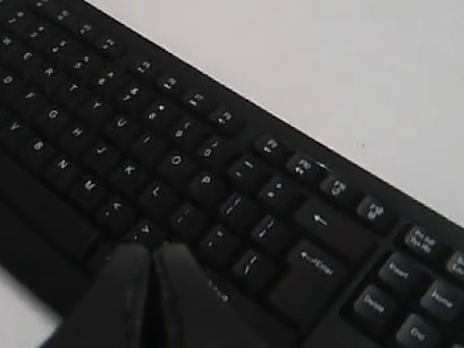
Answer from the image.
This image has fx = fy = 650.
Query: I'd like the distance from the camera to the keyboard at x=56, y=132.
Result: 0.339 m
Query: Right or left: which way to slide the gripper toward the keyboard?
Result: left
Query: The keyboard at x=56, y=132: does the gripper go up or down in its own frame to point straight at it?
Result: down
